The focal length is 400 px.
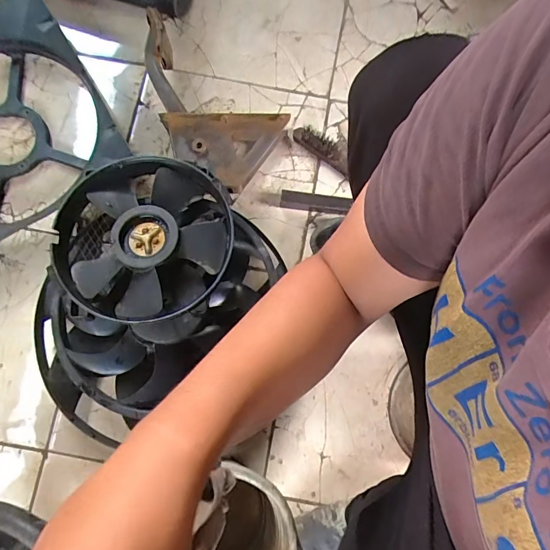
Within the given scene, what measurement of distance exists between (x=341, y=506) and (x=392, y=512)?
0.316 meters

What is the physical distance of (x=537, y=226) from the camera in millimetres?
221

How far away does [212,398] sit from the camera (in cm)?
25.8

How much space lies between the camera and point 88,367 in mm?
690

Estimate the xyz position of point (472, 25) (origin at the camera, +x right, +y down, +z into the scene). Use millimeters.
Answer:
(388, -492, 793)

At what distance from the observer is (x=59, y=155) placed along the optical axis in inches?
31.81

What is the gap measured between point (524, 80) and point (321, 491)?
717mm

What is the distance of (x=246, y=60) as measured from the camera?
0.812m

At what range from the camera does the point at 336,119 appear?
80.3 cm

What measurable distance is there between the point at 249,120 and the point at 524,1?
57.4cm

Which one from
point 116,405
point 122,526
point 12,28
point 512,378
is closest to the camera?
point 122,526

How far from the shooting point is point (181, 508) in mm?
219

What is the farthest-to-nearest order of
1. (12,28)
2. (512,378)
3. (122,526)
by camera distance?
(12,28), (512,378), (122,526)

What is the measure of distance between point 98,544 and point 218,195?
57.6cm

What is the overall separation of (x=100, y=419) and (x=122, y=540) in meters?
0.596

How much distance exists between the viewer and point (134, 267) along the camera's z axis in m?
0.671

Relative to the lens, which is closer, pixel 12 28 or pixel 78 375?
pixel 78 375

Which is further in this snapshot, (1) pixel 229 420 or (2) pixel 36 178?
(2) pixel 36 178

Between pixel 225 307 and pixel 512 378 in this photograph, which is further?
pixel 225 307

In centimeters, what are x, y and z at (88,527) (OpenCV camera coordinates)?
(-9.7, 13.1, 20.9)

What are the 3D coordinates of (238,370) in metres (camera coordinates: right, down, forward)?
(-0.026, 0.068, 0.287)

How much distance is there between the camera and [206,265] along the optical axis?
0.692m

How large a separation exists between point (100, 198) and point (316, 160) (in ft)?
1.353
